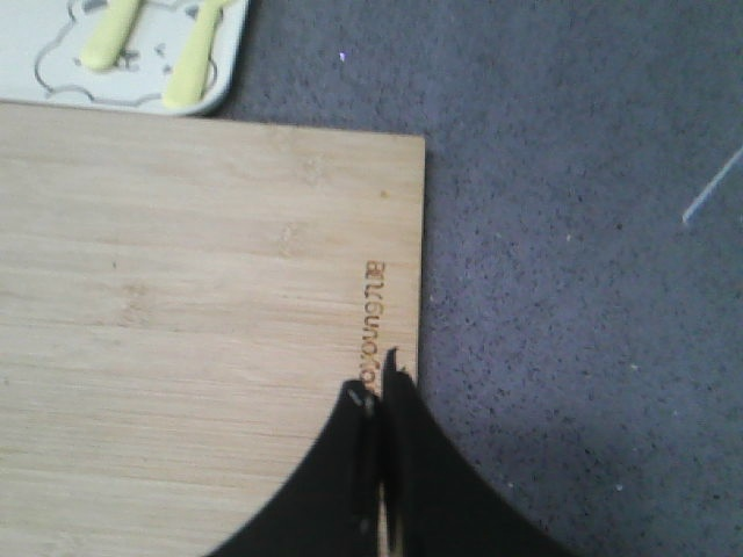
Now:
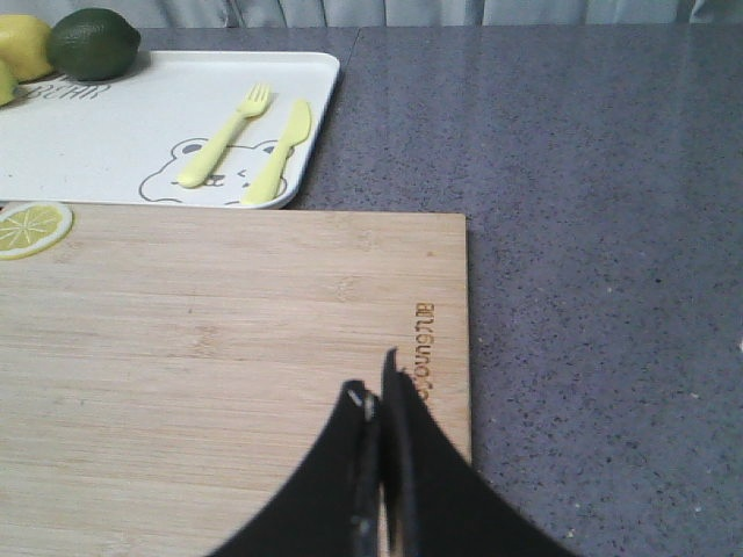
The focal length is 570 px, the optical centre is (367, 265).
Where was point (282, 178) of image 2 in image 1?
[211, 60]
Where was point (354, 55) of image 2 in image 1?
out of view
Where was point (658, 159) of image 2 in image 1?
[647, 55]
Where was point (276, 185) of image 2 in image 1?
[204, 72]
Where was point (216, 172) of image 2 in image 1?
[129, 46]
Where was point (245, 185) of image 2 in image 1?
[166, 69]
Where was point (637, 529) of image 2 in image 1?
[563, 508]
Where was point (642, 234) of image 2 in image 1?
[613, 164]
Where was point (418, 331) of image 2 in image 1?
[367, 297]
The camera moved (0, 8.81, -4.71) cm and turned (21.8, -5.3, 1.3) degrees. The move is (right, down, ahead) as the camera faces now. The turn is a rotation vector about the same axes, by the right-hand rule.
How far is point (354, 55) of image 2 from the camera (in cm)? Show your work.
In image 1: out of view, so can't triangulate
Depth by eye: about 62.1 cm
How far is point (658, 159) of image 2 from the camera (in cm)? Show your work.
In image 1: (647, 55)
Lens distortion: small
Without the rotation = (647, 55) rotated by (-21.8, 5.3, -1.3) degrees = (692, 270)
Shift in y = 270 - 159 = 111 px
Pixels from centre = 270 - 265 = 5 px
Depth = (focal length * move down - pixels from centre * move ahead) / shift = (570 * 8.81 - 5 * (-4.71)) / 111 = (5021.7 - (-23.55)) / 111 = 5045.25 / 111 = 45.5 cm
